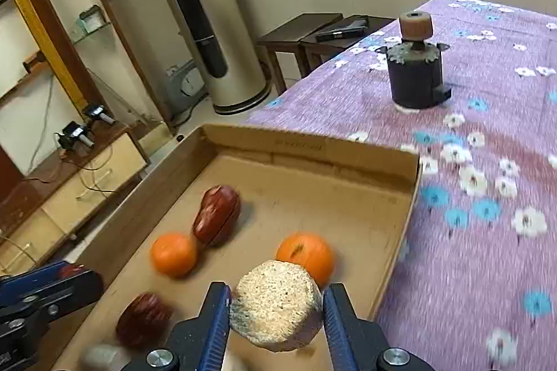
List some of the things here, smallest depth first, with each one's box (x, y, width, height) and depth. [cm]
orange fruit: [275, 232, 60, 56], 20.1 cm
orange fruit: [150, 232, 47, 47], 23.1 cm
dark wooden stool: [300, 15, 94, 56], 129.3 cm
dark wooden stool: [256, 13, 86, 80], 137.9 cm

